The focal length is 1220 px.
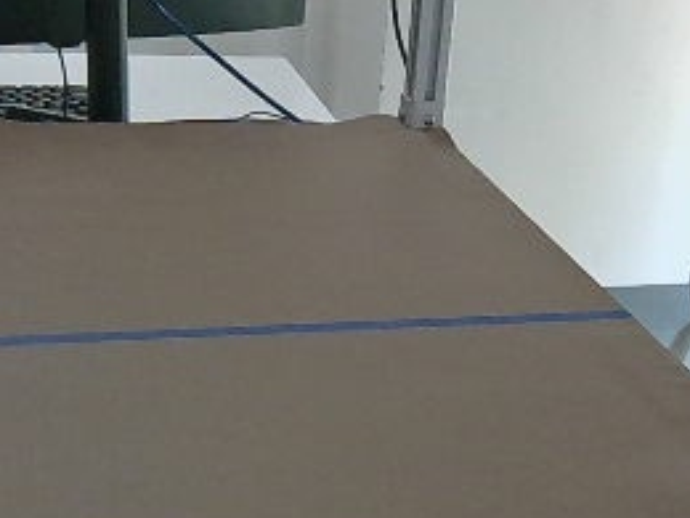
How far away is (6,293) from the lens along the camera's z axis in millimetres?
692

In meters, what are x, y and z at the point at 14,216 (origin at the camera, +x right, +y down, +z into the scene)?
(-0.214, -0.027, 0.801)

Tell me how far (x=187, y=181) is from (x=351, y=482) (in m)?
0.40

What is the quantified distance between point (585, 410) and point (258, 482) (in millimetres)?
176

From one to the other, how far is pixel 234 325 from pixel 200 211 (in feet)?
0.60

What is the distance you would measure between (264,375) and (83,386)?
8.9 centimetres

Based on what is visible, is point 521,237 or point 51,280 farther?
point 521,237

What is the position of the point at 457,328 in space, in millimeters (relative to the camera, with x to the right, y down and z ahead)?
(63, 39, 685)

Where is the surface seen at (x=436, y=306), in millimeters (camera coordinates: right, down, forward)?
(53, 28, 711)

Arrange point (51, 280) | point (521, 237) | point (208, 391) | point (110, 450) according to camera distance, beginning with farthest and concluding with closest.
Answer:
point (521, 237) → point (51, 280) → point (208, 391) → point (110, 450)

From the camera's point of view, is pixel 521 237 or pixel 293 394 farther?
pixel 521 237

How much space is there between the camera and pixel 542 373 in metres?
0.64

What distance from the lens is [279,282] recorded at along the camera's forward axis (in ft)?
2.39

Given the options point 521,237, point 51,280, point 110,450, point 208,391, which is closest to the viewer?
point 110,450

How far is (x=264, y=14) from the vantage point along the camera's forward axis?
4.192 ft

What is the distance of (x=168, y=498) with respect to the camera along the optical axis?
1.677 ft

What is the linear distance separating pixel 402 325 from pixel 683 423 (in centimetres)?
16.6

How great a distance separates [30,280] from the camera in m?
0.71

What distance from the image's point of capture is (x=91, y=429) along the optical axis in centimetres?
55.9

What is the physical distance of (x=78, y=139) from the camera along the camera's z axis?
0.96 metres

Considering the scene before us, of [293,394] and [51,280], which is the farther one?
[51,280]

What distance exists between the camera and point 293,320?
2.239 feet

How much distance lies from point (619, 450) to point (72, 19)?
2.510ft
